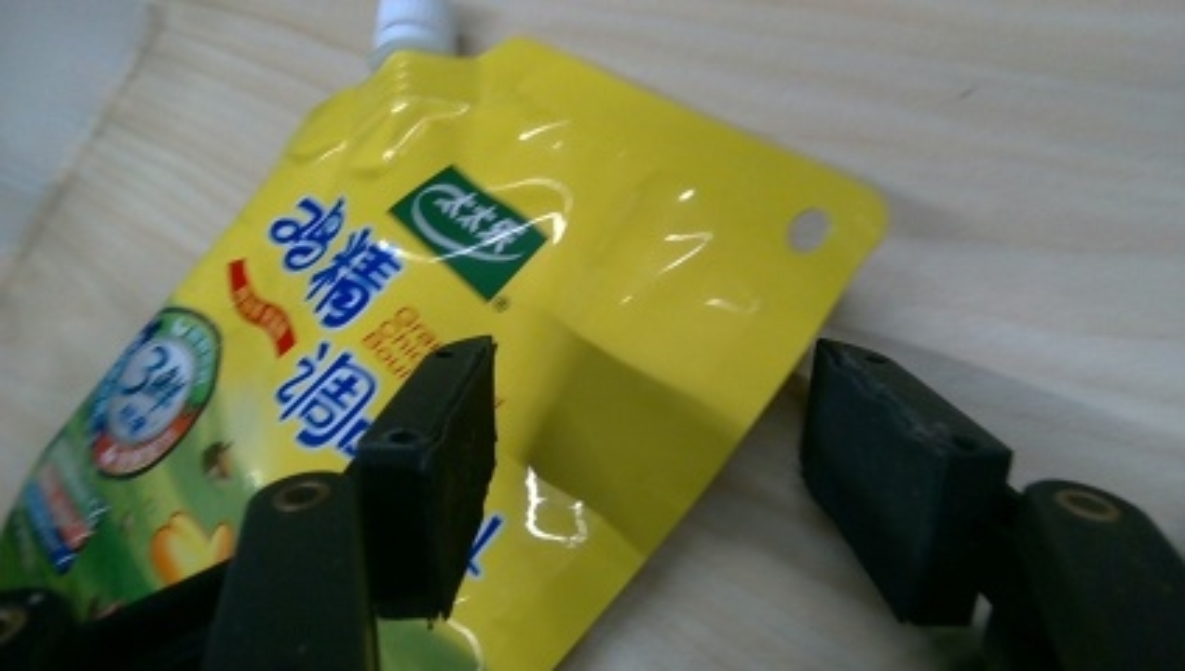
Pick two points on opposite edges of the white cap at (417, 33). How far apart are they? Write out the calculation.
Real size ≈ 2.0 cm
Edges: (375, 33), (456, 33)
Size in pixels = 456 - 375 = 81 px
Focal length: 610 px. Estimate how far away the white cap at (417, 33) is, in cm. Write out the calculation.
Distance = focal length × real size / size in pixels = 610 × 2.0 / 81 = 15.1 cm
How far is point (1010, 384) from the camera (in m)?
0.099
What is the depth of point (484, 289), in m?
0.123
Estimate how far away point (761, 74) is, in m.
0.130
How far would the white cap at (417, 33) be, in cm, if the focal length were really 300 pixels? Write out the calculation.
Distance = focal length × real size / size in pixels = 300 × 2.0 / 81 = 7.4 cm
